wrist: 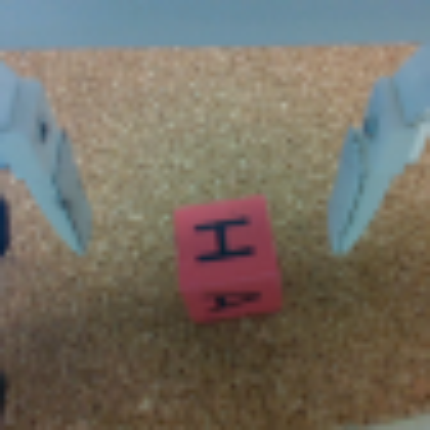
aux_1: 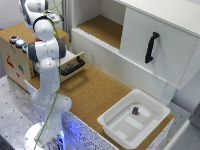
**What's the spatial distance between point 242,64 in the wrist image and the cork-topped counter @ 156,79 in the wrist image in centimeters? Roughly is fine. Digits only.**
4

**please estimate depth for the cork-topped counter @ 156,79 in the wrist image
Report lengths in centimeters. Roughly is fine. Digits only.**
27

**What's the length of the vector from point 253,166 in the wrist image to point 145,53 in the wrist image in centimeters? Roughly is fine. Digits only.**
9

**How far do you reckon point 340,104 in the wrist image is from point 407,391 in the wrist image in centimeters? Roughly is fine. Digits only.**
13

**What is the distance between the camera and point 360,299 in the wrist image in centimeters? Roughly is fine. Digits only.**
20

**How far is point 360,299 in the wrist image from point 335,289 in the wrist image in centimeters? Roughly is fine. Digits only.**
1

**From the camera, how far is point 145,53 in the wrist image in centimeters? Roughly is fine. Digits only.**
29

